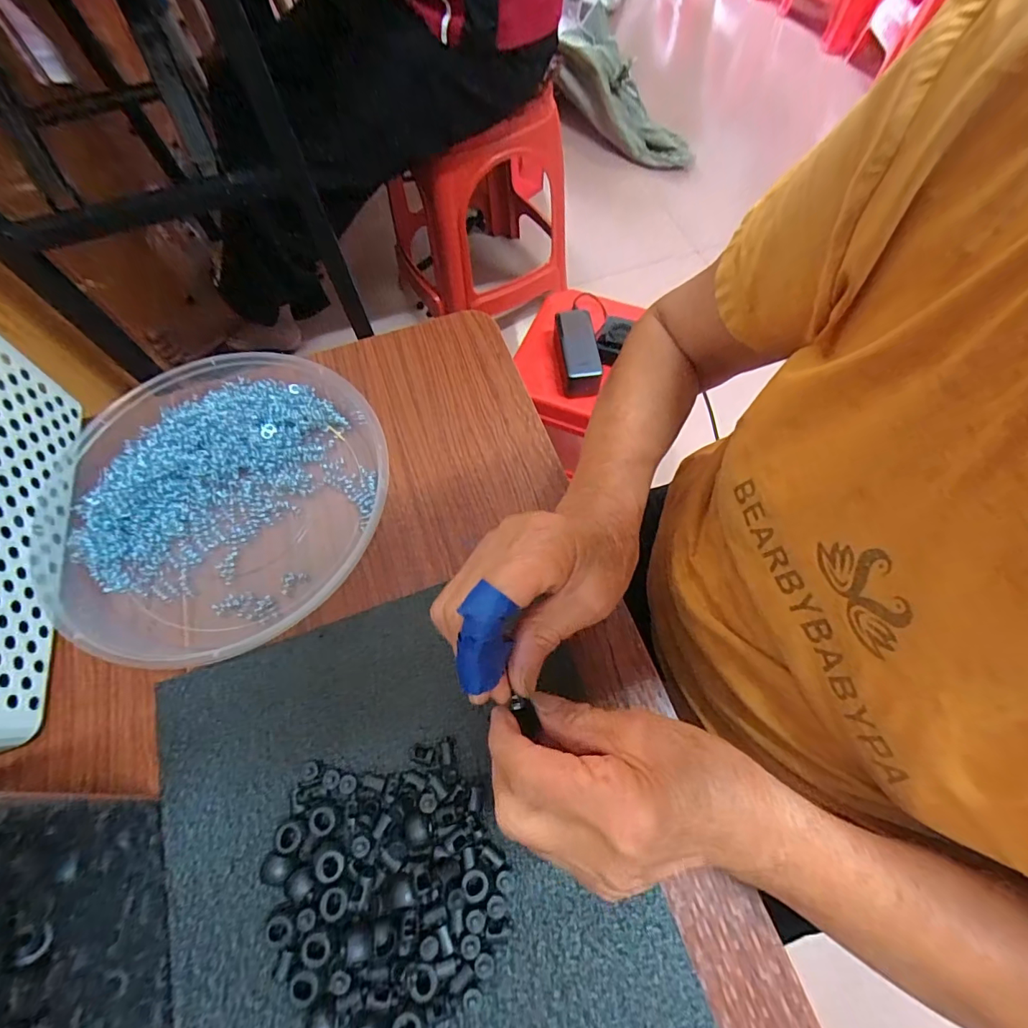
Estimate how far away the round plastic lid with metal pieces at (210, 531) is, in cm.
33.7
